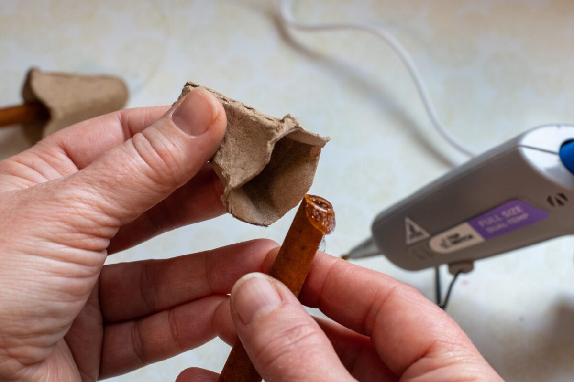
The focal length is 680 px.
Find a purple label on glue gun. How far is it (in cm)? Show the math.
Pixel: (487, 226)
Endpoints: (430, 247), (543, 210)
Size in the image = √((543 − 430)² + (247 − 210)²) = 119 px
Physical size ≈ 4.9 cm
Distance from the camera = focal length × physical size ÷ size in the image = 680 × 4.9 ÷ 119 = 28.0 cm
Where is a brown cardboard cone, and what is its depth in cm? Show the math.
Pixel: (263, 161)
Endpoints: (216, 91), (284, 214)
Size in the image = √((284 − 216)² + (214 − 91)²) = 141 px
Physical size ≈ 4.6 cm
Distance from the camera = focal length × physical size ÷ size in the image = 680 × 4.6 ÷ 141 = 22.2 cm
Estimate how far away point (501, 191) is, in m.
0.27
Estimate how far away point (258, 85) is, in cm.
37.6
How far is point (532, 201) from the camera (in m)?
0.26
